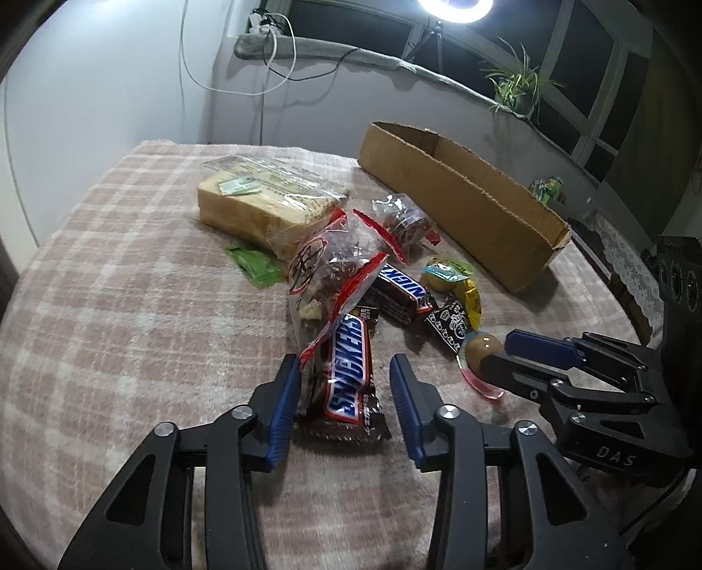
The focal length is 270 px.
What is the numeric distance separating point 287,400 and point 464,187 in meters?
0.22

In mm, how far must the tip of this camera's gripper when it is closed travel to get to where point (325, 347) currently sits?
19

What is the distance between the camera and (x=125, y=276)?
12.9 centimetres

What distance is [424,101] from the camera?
23.02 inches

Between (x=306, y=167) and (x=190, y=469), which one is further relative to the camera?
(x=306, y=167)

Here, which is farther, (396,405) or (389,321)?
(389,321)

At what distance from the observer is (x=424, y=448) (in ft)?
0.22

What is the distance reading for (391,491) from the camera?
0.305ft

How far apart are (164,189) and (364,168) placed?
0.23 m

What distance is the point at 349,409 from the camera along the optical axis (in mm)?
103

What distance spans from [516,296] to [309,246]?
0.20 metres

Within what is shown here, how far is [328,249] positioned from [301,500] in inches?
4.34

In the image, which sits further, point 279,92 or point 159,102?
point 279,92

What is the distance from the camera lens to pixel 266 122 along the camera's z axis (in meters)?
0.59

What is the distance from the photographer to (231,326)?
130 millimetres

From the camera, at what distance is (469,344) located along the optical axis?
0.15 metres

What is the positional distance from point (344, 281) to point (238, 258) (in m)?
0.09

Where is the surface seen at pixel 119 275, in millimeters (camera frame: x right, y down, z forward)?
(-145, -11, 128)

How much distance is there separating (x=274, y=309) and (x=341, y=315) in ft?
0.18

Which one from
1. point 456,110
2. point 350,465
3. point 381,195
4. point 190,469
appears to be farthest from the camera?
point 456,110

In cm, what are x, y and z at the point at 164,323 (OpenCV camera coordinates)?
(-9.7, 1.7, 12.0)

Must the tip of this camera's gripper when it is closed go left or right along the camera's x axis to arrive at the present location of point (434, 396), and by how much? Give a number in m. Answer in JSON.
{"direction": "right", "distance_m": 0.031}

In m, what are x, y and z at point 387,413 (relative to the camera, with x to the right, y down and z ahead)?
(0.020, 0.059, 0.120)

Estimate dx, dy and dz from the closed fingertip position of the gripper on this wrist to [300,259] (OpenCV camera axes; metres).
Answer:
(-0.023, -0.051, 0.002)

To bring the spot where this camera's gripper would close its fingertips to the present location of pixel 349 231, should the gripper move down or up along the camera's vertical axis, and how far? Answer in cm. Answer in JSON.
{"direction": "up", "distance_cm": 6.5}

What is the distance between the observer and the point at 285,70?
489 mm

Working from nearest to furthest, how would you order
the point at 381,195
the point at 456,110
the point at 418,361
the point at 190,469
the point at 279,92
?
1. the point at 190,469
2. the point at 418,361
3. the point at 381,195
4. the point at 279,92
5. the point at 456,110
